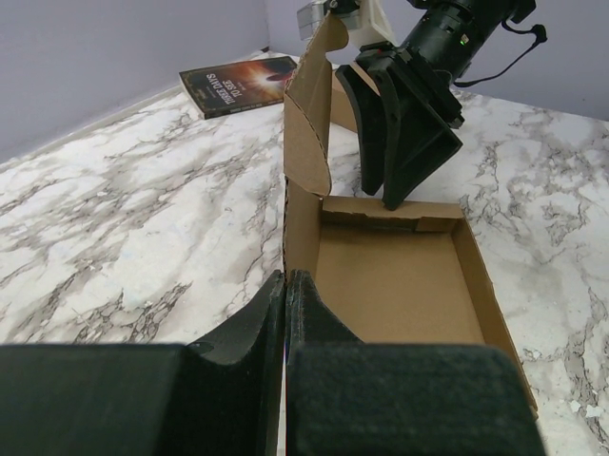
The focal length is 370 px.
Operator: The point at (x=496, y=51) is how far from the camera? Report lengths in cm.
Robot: about 61.1 centimeters
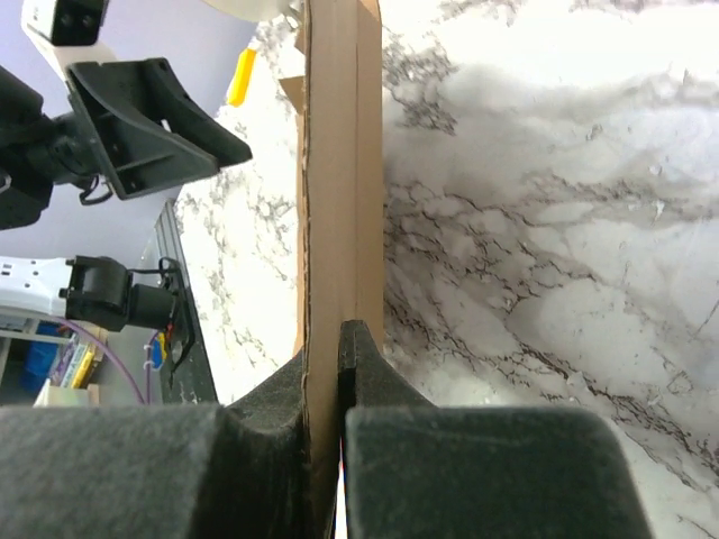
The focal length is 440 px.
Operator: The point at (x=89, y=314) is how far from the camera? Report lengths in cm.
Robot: about 57.1 centimeters
